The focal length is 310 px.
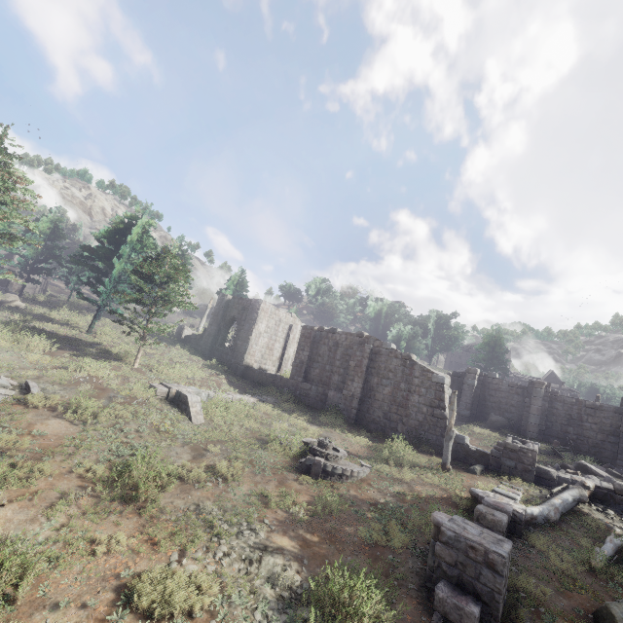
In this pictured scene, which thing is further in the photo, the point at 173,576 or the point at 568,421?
the point at 568,421

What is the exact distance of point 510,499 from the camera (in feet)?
37.3

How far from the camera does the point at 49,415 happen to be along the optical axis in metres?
10.6

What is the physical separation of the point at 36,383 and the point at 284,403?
13258 mm

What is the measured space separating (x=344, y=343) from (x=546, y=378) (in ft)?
208

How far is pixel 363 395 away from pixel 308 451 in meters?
7.63

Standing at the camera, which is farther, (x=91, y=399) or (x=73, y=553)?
(x=91, y=399)

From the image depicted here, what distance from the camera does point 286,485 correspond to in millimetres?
10836

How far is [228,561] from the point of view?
699 centimetres

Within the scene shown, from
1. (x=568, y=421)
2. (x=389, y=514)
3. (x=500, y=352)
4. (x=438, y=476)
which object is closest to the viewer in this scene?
(x=389, y=514)

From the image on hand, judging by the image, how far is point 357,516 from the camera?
9.78 meters

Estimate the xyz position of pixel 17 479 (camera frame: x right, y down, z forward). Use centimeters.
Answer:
(-678, 387, 717)

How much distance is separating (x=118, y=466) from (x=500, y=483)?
14.8 metres

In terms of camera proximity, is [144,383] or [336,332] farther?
[336,332]

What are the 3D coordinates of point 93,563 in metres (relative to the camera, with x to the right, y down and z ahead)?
(-4.27, 4.94, 6.11)

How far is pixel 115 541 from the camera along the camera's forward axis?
263 inches

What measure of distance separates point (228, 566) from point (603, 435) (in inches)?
959

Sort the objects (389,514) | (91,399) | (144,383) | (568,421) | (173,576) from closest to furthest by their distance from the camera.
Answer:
(173,576), (389,514), (91,399), (144,383), (568,421)

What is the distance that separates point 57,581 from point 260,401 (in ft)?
48.8

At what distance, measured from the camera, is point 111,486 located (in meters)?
8.51

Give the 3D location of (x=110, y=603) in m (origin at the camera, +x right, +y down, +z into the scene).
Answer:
(-3.53, 5.11, 5.46)

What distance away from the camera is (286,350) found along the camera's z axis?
3095 cm

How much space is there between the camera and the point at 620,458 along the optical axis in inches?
746
